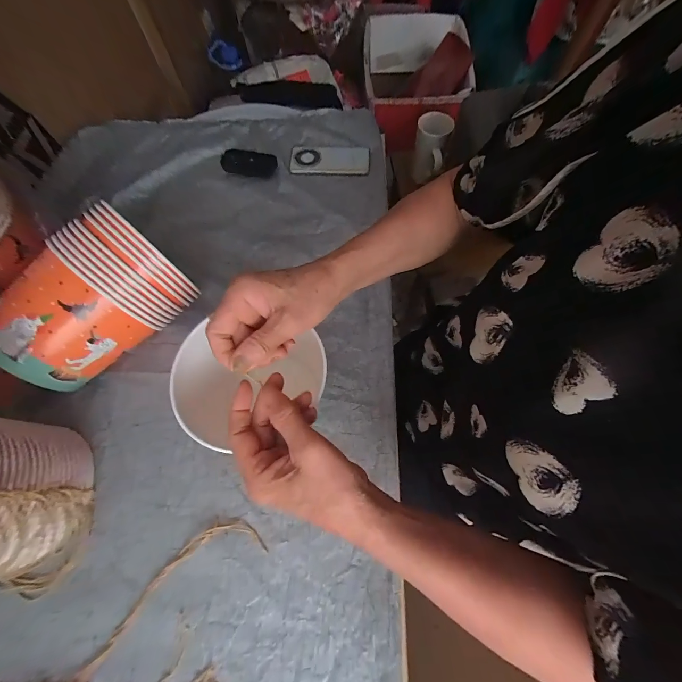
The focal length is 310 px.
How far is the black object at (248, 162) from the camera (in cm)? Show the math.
Edge pixels: (220, 160), (277, 167)
True size ≈ 12.0 cm
Size in pixels = √((277 − 220)² + (167 − 160)²) = 57 px
Depth = focal length × true size ÷ size in pixels = 310 × 12.0 ÷ 57 = 65.3 cm
